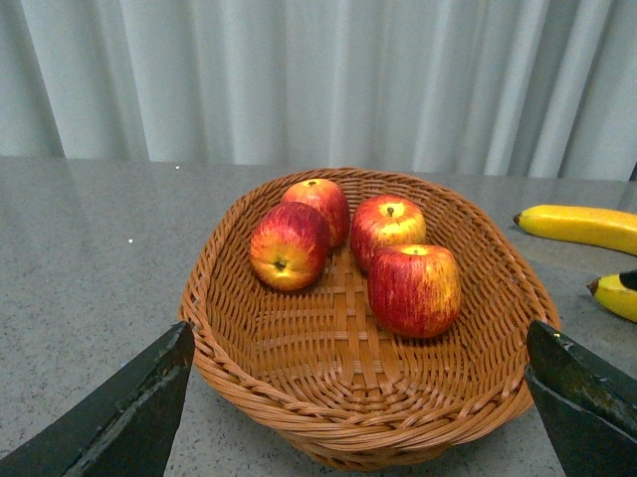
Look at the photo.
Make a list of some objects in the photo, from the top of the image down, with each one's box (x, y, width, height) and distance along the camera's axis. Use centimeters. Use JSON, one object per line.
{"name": "brown wicker basket", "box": [179, 168, 381, 302], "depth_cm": 27.1}
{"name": "red apple", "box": [282, 178, 68, 70], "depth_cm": 36.8}
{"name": "red apple", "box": [350, 195, 76, 76], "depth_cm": 34.3}
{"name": "red apple", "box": [250, 202, 79, 89], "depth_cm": 31.2}
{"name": "yellow banana", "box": [514, 205, 123, 49], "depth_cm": 43.1}
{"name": "red apple", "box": [367, 244, 95, 94], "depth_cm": 26.1}
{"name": "yellow banana", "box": [587, 270, 50, 52], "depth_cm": 33.4}

